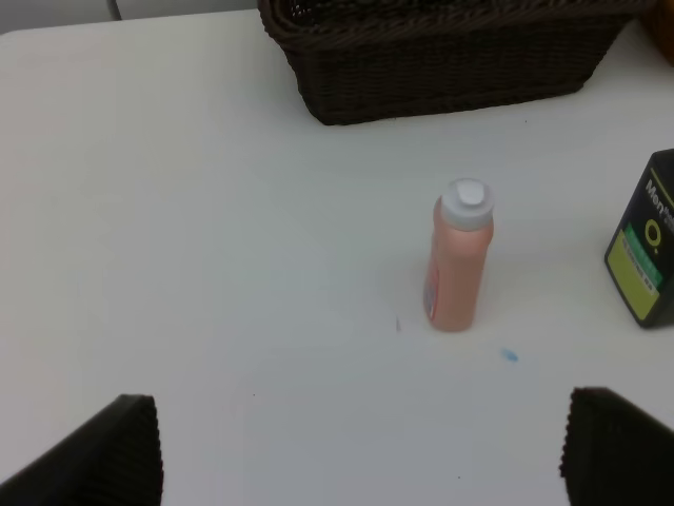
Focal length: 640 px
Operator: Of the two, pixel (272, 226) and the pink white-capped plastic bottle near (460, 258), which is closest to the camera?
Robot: the pink white-capped plastic bottle near (460, 258)
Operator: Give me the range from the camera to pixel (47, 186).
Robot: roughly 53.0 centimeters
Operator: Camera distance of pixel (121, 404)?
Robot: roughly 11.4 centimeters
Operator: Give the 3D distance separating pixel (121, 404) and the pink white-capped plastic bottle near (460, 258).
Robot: roughly 26.7 centimeters
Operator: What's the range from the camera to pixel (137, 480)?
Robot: roughly 11.0 centimeters
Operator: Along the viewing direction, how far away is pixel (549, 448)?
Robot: roughly 37.0 centimeters
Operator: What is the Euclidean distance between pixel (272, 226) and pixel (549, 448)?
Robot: roughly 25.0 centimeters
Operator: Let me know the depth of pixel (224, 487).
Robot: roughly 36.1 centimeters
